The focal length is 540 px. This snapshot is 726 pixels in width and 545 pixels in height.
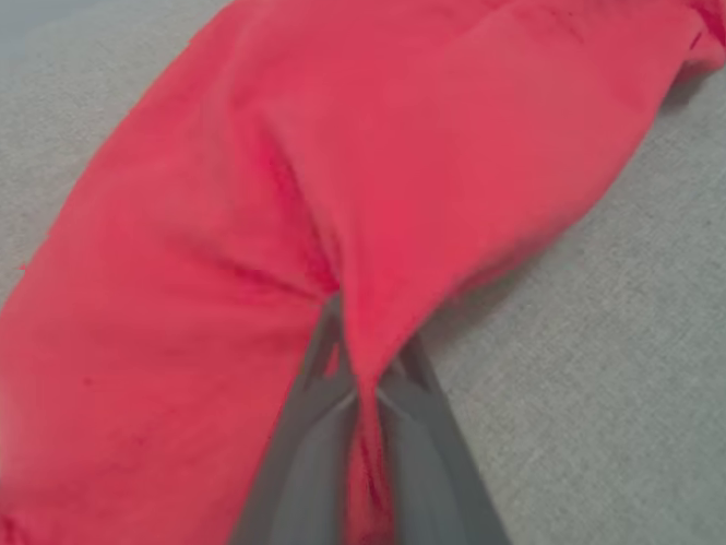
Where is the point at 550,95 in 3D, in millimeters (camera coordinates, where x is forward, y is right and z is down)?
(187, 66, -63)

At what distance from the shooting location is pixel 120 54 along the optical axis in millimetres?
284

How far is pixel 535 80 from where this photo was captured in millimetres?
190

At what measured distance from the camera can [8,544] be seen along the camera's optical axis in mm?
133

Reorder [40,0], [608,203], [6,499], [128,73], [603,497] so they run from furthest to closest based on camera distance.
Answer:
1. [40,0]
2. [128,73]
3. [608,203]
4. [603,497]
5. [6,499]

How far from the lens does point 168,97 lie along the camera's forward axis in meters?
0.198

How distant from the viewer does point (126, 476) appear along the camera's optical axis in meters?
0.134

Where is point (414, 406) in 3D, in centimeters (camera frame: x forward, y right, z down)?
(7.7, 0.7, 1.9)

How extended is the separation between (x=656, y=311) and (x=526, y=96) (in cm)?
9.0

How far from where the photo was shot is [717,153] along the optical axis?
236 mm

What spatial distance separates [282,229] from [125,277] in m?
0.046

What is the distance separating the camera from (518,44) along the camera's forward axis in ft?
0.657

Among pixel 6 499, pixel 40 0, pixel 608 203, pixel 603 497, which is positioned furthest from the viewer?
pixel 40 0

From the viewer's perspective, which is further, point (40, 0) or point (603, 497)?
point (40, 0)

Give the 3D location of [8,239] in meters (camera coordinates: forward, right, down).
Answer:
(0.203, -0.135, -0.012)

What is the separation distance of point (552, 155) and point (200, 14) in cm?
23.3

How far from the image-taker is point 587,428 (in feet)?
0.547

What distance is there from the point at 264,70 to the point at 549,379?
5.54 inches

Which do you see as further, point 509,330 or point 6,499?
point 509,330

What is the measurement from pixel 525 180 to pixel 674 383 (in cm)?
8.8

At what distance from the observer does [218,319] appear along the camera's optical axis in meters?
0.146

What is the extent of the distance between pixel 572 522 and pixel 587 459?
20mm

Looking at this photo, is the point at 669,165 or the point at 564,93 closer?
the point at 564,93
